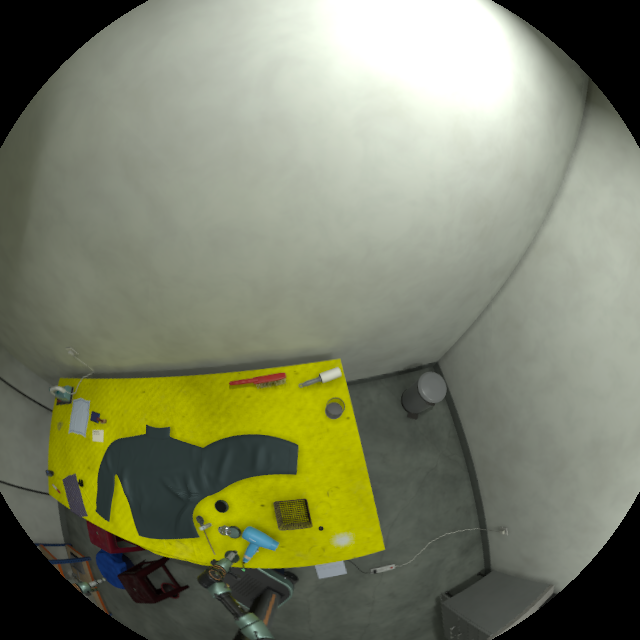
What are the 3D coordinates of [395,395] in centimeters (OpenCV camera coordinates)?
(65.0, 65.0, 173.1)

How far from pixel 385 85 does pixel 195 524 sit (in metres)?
1.671

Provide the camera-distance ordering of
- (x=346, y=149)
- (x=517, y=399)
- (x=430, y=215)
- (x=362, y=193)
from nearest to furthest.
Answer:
(x=346, y=149), (x=362, y=193), (x=430, y=215), (x=517, y=399)

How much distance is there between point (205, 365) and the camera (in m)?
1.124

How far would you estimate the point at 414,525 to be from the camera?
40.92 inches

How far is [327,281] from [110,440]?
1.515 metres

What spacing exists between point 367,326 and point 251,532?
3.645ft

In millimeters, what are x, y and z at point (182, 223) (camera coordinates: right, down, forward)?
(-383, -268, 484)

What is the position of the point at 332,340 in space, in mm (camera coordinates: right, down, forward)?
(65, 106, 1131)

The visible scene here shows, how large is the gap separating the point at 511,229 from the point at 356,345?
3.401 feet

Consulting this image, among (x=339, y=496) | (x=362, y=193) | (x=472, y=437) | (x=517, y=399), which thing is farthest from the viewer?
(x=472, y=437)

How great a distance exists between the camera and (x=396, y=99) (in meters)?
0.306

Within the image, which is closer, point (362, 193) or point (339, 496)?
point (362, 193)

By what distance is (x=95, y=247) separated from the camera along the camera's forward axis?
0.417 metres

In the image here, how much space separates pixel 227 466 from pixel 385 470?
1.198 m

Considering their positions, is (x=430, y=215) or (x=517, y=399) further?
(x=517, y=399)

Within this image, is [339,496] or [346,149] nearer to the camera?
[346,149]

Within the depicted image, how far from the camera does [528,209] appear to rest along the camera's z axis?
572 millimetres

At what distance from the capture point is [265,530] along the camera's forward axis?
60.8 centimetres

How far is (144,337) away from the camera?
823mm

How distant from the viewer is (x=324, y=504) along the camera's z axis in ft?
2.308

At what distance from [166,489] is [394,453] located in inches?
61.43

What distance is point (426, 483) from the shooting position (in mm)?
1255
